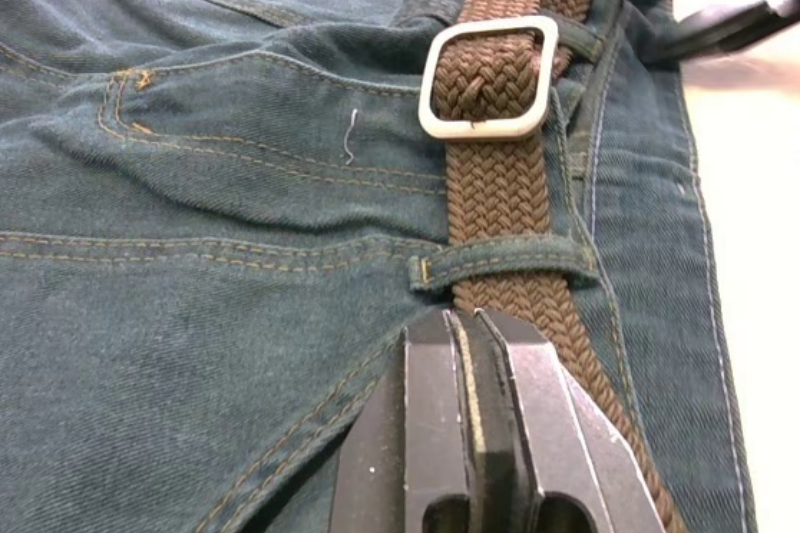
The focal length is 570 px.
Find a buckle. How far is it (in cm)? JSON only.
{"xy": [506, 128], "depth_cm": 13.5}
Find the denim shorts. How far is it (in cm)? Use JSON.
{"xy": [207, 207], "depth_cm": 15.1}
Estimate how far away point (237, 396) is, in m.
0.122
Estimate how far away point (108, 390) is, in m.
0.124
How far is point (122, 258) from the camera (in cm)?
14.8
